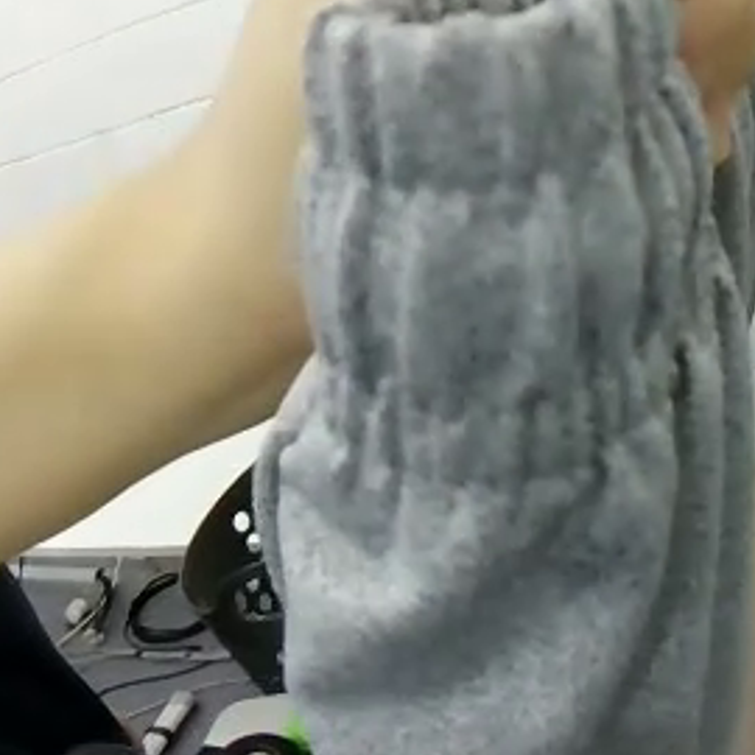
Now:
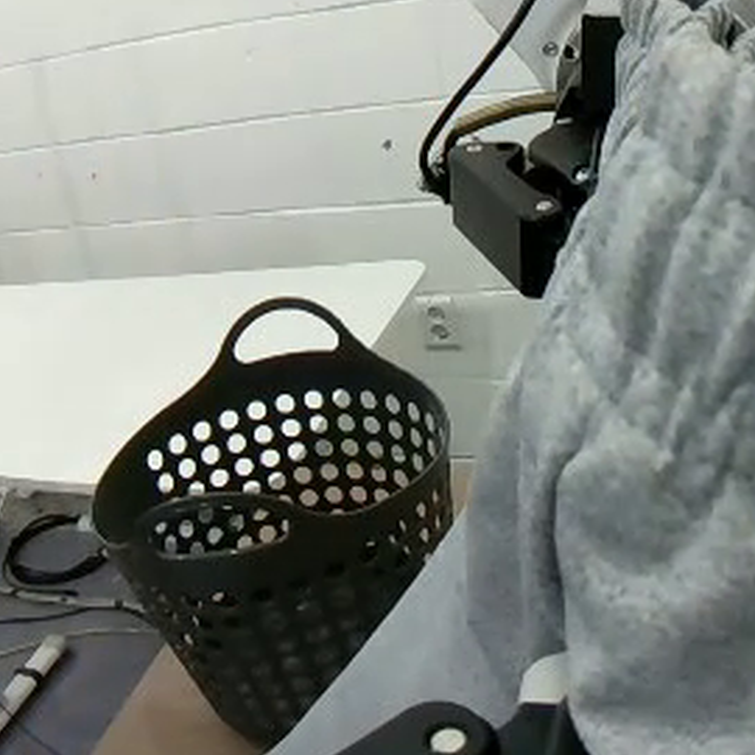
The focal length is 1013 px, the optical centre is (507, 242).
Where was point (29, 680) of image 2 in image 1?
[160, 738]
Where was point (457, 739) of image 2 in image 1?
on the gripper
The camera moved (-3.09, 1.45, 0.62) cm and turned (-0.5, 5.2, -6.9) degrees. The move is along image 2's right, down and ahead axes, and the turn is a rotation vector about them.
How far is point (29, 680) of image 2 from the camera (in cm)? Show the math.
In image 1: (160, 738)
Lens distortion: too large to triangulate
Estimated depth ≈ 188.1 cm
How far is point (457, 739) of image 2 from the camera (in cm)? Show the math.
In image 1: it moves with the camera, so can't triangulate
Estimated depth ≈ 8.9 cm
